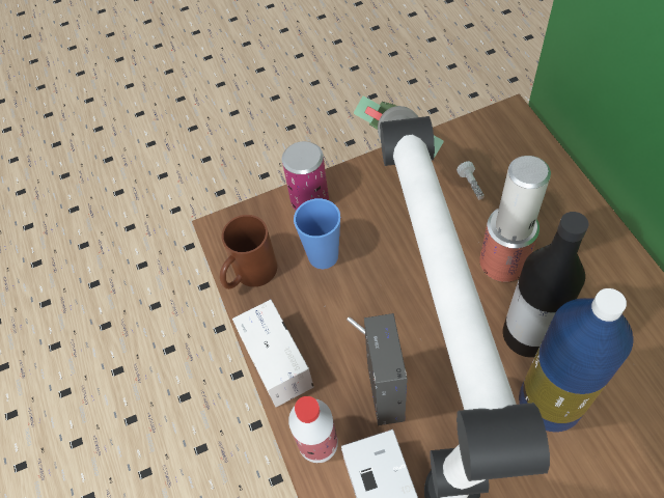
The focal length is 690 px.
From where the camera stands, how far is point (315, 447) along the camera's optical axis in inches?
35.01

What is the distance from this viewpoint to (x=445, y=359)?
3.347 ft

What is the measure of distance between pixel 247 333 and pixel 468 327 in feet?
1.491

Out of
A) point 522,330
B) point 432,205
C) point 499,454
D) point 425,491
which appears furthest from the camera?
point 522,330

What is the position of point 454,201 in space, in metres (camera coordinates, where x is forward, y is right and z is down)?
(1.164, 0.207, -0.079)

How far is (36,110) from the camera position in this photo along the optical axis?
2550mm

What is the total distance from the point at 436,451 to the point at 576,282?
0.872 ft

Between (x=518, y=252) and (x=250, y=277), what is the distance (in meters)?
0.407

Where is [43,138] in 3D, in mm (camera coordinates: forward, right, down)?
(2474, -1050, -401)

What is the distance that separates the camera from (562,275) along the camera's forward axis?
0.832 metres

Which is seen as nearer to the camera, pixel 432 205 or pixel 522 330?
pixel 432 205

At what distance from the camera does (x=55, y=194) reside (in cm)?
233.5

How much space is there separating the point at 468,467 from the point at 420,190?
0.312m

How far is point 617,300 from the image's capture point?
2.336 ft

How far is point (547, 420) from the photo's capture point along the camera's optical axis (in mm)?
925

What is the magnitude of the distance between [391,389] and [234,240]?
0.376 m

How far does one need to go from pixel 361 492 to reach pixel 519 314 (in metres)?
0.313

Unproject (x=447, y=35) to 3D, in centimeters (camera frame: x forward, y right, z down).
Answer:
(258.7, 43.3, -79.8)

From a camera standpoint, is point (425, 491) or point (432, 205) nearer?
point (432, 205)

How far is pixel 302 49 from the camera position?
8.561 feet

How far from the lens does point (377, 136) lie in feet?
7.746

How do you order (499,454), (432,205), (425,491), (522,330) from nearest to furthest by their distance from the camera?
(499,454), (432,205), (425,491), (522,330)
